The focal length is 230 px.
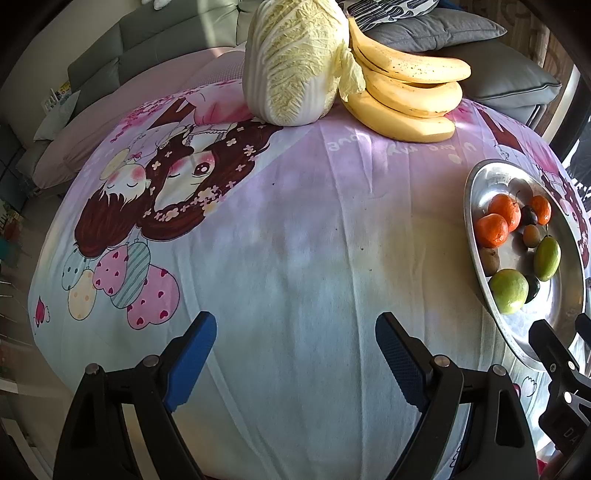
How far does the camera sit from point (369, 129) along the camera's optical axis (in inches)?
9.17

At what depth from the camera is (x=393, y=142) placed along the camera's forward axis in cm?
22.6

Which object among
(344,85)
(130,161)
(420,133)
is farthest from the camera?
(130,161)

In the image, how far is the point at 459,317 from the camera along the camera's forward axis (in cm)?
14.1

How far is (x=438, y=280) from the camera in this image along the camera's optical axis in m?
0.157

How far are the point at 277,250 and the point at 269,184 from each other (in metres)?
0.071

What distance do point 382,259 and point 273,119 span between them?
7.77 inches

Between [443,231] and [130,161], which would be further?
[130,161]

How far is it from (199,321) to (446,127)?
33.1 cm

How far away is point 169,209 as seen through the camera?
218mm

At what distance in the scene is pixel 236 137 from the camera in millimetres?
250

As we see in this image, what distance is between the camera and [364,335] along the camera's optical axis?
0.486 feet

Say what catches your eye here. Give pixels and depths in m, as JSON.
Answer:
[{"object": "cartoon-print cloth-covered worktop", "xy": [296, 240], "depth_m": 0.185}]

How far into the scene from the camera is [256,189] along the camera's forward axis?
0.694ft

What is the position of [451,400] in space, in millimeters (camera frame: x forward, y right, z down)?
(47, 49, 46)

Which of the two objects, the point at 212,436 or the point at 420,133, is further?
the point at 420,133

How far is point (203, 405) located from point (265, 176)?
214mm

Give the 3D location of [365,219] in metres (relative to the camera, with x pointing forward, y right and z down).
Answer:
(0.186, 0.061, -0.030)
